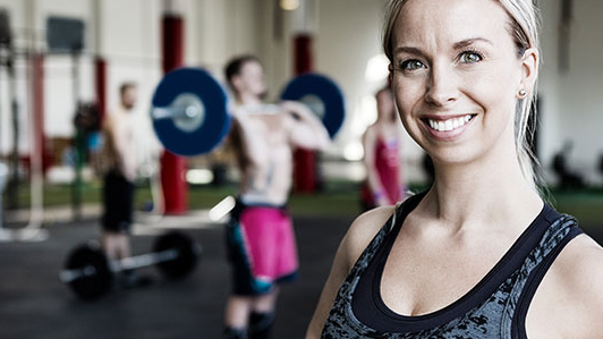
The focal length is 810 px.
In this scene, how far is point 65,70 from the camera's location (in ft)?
41.0

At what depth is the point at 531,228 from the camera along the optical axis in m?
0.67

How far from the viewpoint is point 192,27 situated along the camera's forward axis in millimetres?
14573

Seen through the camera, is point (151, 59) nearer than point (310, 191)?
No

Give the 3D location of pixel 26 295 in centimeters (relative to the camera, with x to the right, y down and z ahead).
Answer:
(-159, 73, 468)

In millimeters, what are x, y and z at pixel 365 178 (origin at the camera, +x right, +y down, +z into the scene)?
(324, 46, 4094)

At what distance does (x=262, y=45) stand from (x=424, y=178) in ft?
15.3

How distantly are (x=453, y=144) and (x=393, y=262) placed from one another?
13 cm

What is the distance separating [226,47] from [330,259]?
9394 millimetres

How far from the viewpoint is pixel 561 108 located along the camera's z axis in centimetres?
1282

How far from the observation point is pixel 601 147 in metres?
12.6

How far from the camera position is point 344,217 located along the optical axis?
8.42 metres

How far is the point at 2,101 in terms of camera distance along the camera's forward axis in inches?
462

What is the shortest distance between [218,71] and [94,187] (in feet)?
11.5

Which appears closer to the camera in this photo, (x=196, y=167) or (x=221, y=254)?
(x=221, y=254)

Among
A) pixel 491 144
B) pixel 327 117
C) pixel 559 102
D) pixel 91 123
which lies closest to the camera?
pixel 491 144

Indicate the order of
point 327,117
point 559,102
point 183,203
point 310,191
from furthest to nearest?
point 559,102, point 310,191, point 183,203, point 327,117

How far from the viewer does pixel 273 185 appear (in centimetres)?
302

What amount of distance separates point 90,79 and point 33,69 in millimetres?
2098

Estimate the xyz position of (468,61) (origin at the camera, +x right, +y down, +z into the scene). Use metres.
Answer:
(0.14, -0.09, 0.66)

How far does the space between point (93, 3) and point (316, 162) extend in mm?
4631

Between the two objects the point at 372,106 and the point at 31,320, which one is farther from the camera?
the point at 372,106

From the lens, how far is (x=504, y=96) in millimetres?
672
